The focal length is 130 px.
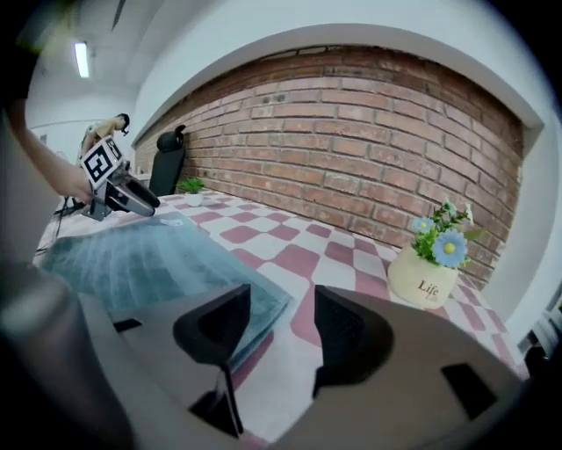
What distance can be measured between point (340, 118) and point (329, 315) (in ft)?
1.690

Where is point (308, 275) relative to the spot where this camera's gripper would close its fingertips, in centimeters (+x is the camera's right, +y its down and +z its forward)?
(5.0, 3.0, 9.3)

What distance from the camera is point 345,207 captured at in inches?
16.39

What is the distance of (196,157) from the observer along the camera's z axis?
73.4cm

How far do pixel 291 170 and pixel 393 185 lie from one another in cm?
34.8

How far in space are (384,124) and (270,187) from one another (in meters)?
0.463

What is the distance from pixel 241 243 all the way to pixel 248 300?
17.5 centimetres

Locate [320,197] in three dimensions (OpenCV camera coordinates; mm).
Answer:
(135, -90, 448)

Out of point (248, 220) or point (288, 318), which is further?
point (248, 220)

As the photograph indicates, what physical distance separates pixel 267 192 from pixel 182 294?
18.68 inches

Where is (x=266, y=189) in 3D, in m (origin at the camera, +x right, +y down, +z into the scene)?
(-0.063, -0.141, 0.541)

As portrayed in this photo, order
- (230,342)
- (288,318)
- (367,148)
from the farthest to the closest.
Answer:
(367,148) → (288,318) → (230,342)

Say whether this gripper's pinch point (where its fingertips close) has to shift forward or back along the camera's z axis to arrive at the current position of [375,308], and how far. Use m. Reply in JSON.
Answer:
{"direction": "back", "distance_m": 0.057}

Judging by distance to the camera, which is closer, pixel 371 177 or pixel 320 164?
pixel 371 177

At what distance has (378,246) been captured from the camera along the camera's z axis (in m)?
0.344

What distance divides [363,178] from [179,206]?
0.620m

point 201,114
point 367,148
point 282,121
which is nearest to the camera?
point 367,148

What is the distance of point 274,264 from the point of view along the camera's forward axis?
214 mm

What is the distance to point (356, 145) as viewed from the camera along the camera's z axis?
351 mm

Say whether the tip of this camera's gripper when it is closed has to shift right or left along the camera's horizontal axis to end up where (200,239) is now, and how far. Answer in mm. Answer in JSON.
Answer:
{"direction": "left", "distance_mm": 152}

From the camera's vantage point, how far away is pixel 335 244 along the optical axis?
12.52 inches

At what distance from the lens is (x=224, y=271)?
0.177 meters

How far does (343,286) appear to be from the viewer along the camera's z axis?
7.22 inches

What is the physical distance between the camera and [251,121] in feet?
1.627

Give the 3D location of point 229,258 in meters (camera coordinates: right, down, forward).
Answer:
(-0.085, 0.059, 0.204)

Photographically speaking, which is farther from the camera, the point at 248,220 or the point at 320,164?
the point at 320,164

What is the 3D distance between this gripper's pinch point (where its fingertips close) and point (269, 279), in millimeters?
79
